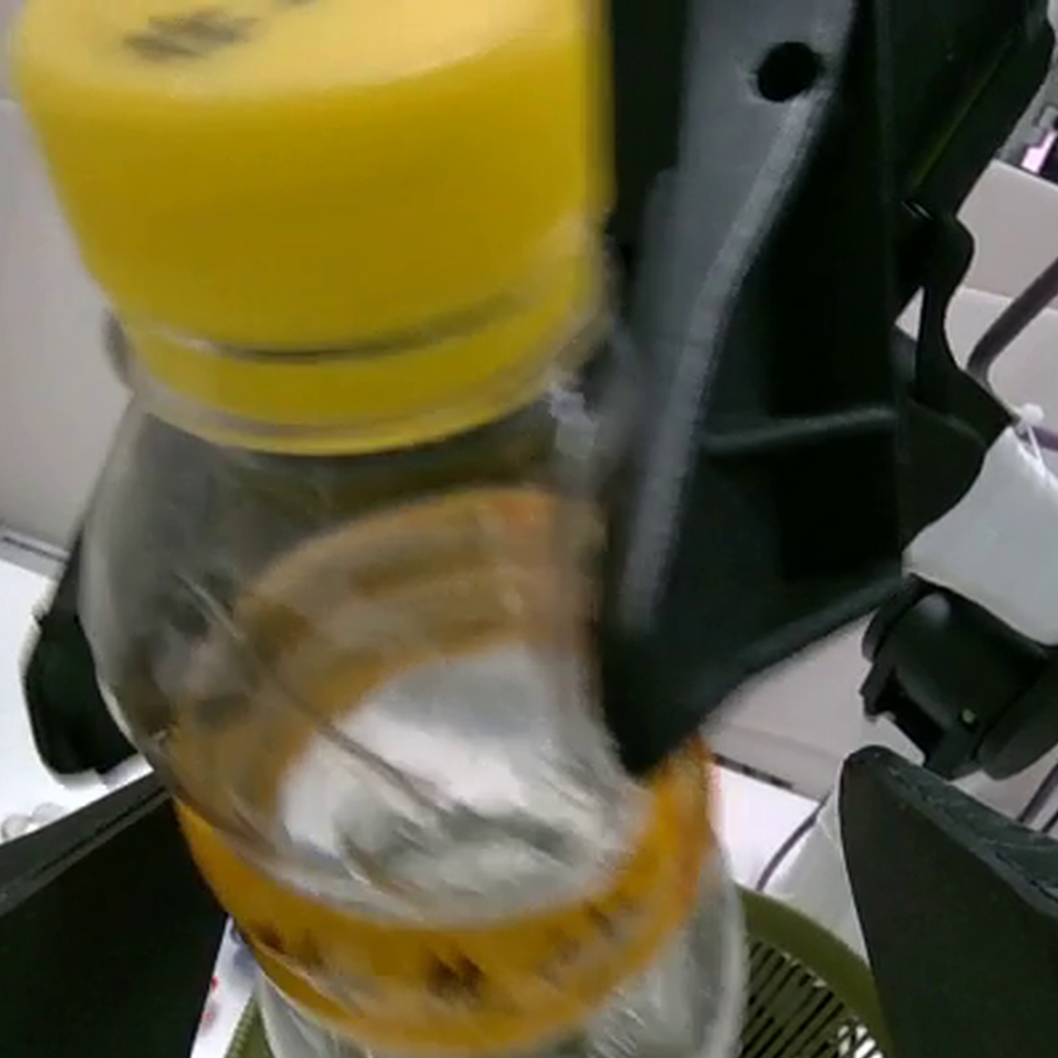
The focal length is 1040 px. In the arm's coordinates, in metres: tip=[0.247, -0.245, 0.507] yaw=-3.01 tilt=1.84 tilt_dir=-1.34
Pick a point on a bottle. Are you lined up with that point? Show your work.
Bottle: at (335, 205)
Where the gripper would land if lowered straight down: (539, 764)
Error right in the picture ≈ -0.034 m
Error up in the picture ≈ -0.058 m (measured in the arm's xy plane; from this camera angle, the point appears above the landing spot)
Picture right, in the arm's axes = (cos(yaw), sin(yaw)) = (cos(-3.01), sin(-3.01)) = (-0.991, -0.131)
Picture up, in the arm's axes = (-sin(yaw), cos(yaw)) = (0.131, -0.991)
Move = error right * picture right + error up * picture up = -0.034 * (-0.991, -0.131) + (-0.058) * (0.131, -0.991) = (0.026, 0.062) m
New position = tip + move = (0.247, -0.245) + (0.026, 0.062) = (0.273, -0.183) m
Length of the move = sqrt(0.026^2 + 0.062^2) = 0.067 m
Lined up (within 0.02 m)? 0.067 >= 0.02, so no
